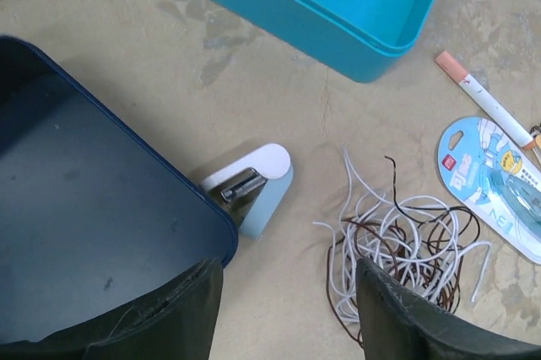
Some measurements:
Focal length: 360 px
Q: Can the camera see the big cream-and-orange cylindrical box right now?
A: No.
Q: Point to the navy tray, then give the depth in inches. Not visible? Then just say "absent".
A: <45, 211>, 9.7 inches
